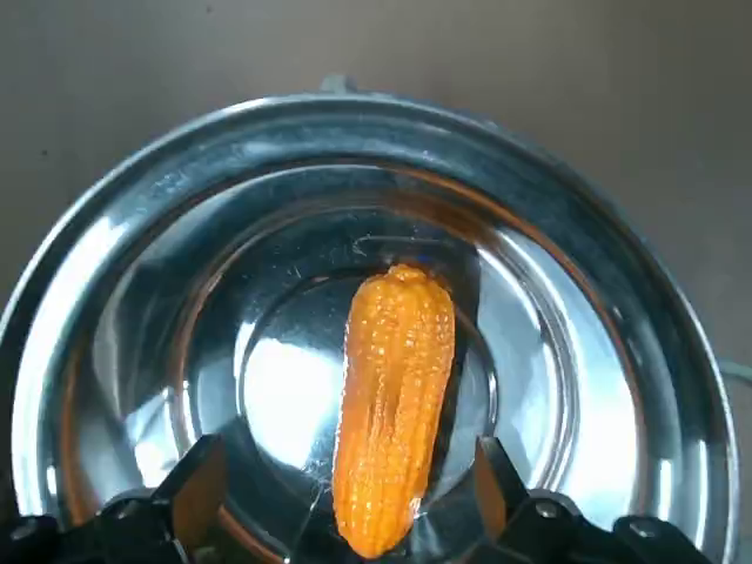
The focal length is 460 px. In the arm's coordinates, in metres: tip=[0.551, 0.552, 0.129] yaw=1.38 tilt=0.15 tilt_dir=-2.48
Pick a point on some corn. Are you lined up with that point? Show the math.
Corn: pixel (393, 388)
Spot straight below the gripper: (365, 415)
Error right in the image ≈ 0.012 m
Error up in the image ≈ 0.011 m
Image right, in the arm's axes = (cos(yaw), sin(yaw)) = (cos(1.38), sin(1.38)) = (0.190, 0.982)
Image up, in the arm's axes = (-sin(yaw), cos(yaw)) = (-0.982, 0.190)
Move = error right · image right + error up · image up = 0.012 · (0.190, 0.982) + 0.011 · (-0.982, 0.190) = (-0.009, 0.014) m
Target = tip + move = (0.551, 0.552) + (-0.009, 0.014) = (0.542, 0.566) m
Length of the move = √((-0.009)² + 0.014²) = 0.017 m
Lined up (within 0.02 m)? 0.017 < 0.02, so yes
